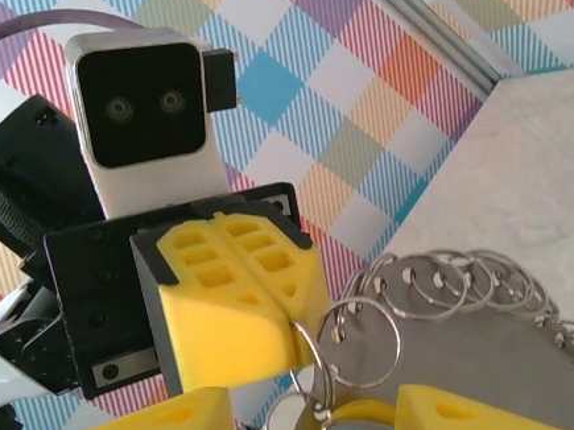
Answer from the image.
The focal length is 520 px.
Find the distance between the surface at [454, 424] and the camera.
7 cm
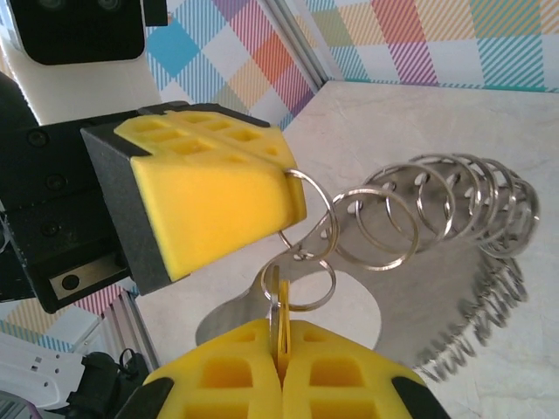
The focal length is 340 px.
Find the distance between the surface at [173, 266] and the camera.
9 cm
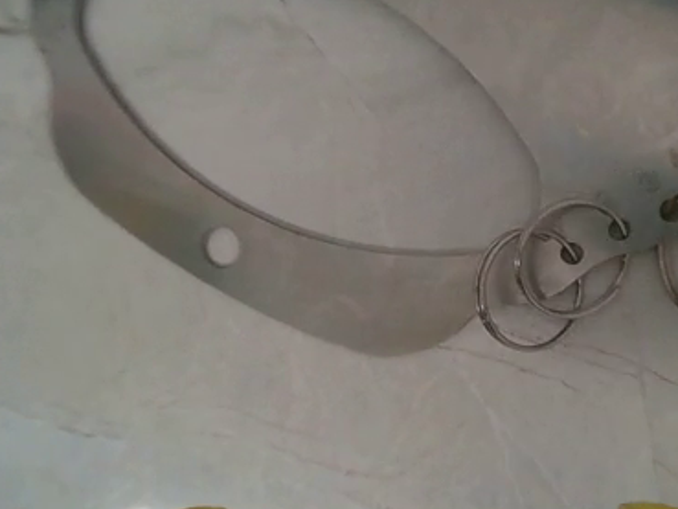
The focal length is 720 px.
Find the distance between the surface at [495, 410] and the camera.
14 cm
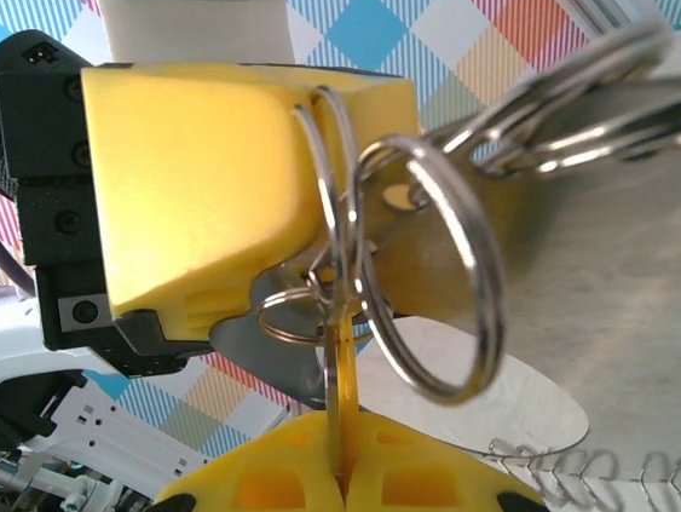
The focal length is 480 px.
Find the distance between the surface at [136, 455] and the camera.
45 cm
